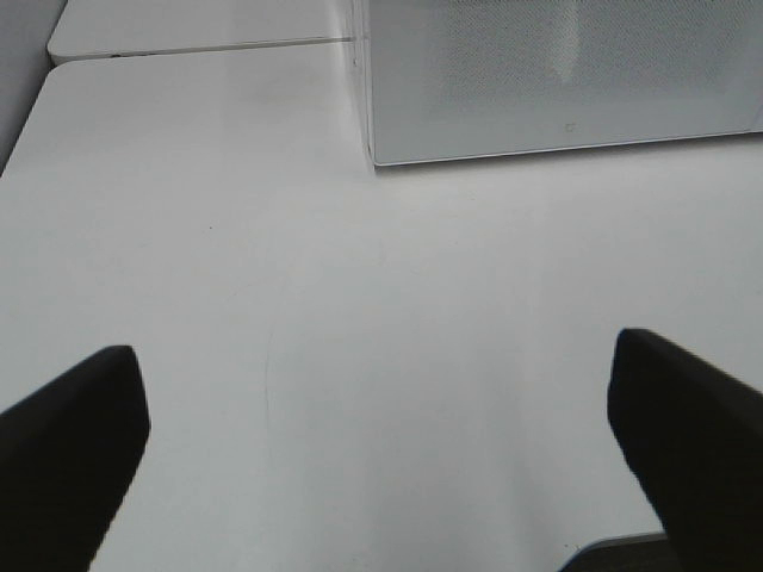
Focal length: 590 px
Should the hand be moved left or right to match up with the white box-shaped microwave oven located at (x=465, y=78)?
right
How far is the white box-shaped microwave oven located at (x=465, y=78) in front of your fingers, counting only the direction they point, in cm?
39.3
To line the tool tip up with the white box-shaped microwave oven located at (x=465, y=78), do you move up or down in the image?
up
